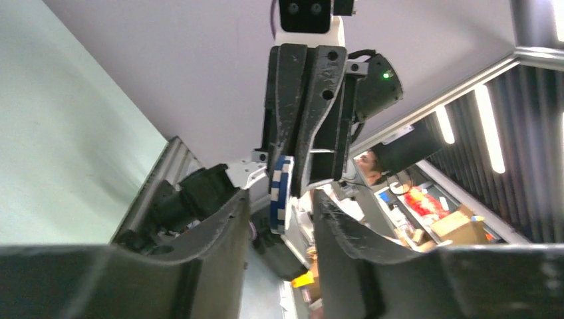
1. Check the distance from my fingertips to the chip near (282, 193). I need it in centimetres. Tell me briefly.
Distance from the claw tips to the chip near (282, 193) is estimated at 1.7 centimetres.
